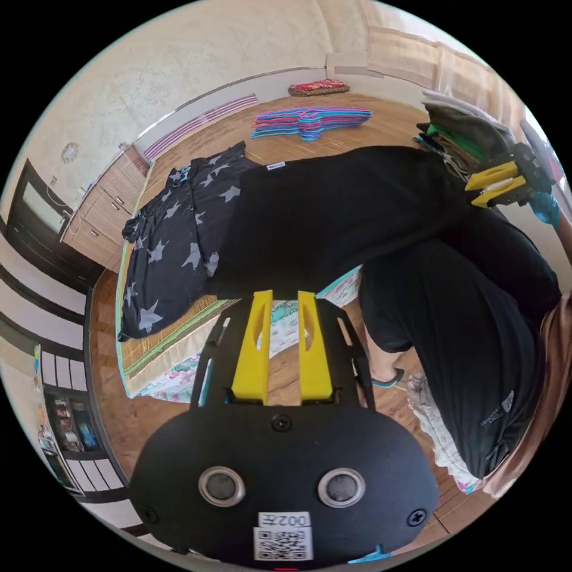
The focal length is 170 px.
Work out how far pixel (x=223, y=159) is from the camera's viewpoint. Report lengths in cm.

It's 50.9 cm away.

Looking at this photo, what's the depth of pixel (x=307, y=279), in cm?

Roughly 24.9 cm from the viewpoint.

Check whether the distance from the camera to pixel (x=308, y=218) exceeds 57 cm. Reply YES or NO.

NO

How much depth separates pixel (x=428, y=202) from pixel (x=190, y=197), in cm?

The gap is 22.5 cm.

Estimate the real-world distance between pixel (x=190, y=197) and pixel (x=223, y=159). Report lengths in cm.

About 22.6 cm, straight-line.

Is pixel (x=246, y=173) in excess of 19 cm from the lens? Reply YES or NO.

YES

